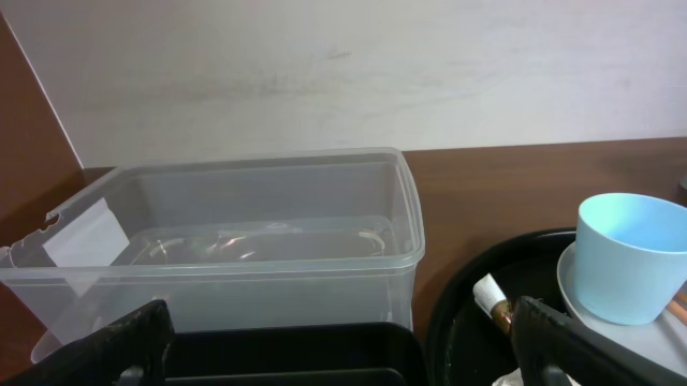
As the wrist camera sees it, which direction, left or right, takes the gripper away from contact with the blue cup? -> left
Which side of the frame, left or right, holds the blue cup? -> right
